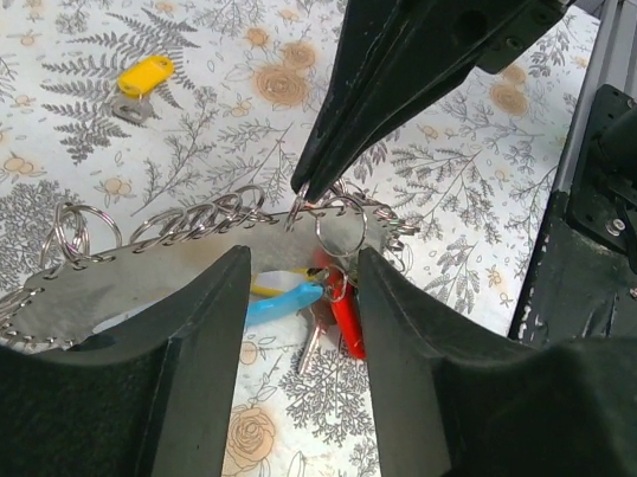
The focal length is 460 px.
Estimate the distance from the fingertips to the yellow key at column 148, row 73.
A) 11.3 cm
B) 24.5 cm
Answer: B) 24.5 cm
Which side of the fingers is the red key at column 346, row 311 on, and how far over?
A) left: 2.3 cm
B) right: 2.3 cm
Answer: B) right: 2.3 cm
